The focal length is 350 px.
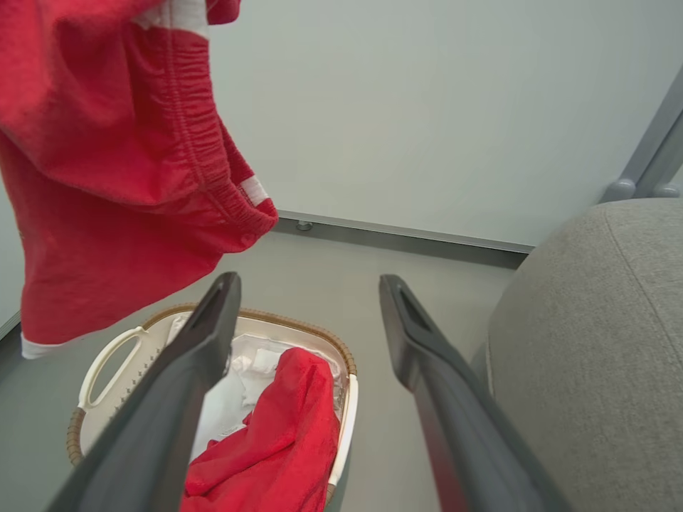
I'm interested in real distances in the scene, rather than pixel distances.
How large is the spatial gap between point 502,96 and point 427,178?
17.0 centimetres

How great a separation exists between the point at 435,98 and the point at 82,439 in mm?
659

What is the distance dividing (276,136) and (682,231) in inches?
22.41

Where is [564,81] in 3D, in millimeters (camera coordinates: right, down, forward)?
(317, -250, 526)

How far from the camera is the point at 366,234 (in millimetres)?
843

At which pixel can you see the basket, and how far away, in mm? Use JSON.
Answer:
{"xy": [295, 327], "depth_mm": 455}

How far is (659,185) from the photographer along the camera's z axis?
591 millimetres

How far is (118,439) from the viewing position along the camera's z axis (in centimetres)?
5.4

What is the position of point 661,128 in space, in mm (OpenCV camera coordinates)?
(464, -186, 545)

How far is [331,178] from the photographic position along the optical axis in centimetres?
69.3

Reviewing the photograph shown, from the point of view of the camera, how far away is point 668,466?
204 millimetres

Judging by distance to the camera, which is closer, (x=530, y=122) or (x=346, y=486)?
(x=346, y=486)

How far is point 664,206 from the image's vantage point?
34.8 centimetres

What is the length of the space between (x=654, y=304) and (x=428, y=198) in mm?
442

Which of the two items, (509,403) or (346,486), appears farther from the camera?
(346,486)

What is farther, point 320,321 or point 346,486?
point 320,321

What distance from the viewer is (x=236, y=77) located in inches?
23.36

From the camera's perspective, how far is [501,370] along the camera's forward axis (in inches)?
16.28
